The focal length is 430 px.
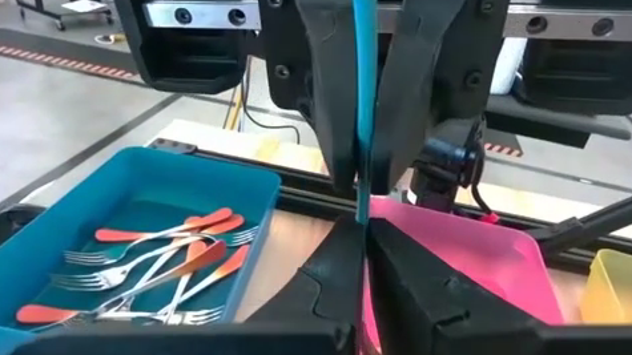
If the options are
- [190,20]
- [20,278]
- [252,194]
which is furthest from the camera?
[252,194]

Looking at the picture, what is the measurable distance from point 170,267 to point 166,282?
0.061 ft

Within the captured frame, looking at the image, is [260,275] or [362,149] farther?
[260,275]

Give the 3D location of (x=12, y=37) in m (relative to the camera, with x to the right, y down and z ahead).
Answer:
(-2.440, -1.126, 3.445)

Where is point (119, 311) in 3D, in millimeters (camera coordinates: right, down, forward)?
(-166, 113, 370)

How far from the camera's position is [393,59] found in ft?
0.350

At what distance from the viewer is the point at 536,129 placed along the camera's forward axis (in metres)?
0.821

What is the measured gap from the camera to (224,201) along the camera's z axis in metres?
0.507

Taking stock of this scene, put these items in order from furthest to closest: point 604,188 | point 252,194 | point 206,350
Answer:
1. point 604,188
2. point 252,194
3. point 206,350

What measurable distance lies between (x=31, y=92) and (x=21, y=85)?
12.4 cm

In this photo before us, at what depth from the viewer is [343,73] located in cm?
10.8

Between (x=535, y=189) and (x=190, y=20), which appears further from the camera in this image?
(x=535, y=189)

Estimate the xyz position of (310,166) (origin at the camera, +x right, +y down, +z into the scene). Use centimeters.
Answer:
(-0.7, -1.6, 62.0)

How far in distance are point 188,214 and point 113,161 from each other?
10.0cm

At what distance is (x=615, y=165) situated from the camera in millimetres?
2923

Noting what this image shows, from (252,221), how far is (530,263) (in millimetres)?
302

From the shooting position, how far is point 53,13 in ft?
12.715

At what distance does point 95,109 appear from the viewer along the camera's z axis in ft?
8.587

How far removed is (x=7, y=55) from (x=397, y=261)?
12.879 ft

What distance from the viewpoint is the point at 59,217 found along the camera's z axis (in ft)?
1.310

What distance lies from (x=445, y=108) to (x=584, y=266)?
0.461 metres

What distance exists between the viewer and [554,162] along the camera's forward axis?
9.247 ft
